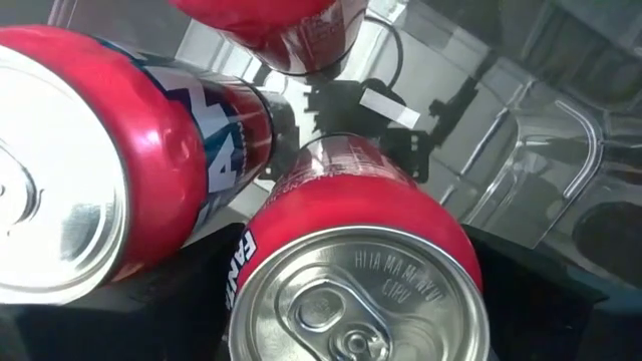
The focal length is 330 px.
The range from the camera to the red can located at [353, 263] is 65 millimeters.
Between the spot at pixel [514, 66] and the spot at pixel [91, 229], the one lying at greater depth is the spot at pixel [514, 66].
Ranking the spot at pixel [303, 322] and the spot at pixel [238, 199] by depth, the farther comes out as the spot at pixel [238, 199].
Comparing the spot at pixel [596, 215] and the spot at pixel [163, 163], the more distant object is the spot at pixel [596, 215].
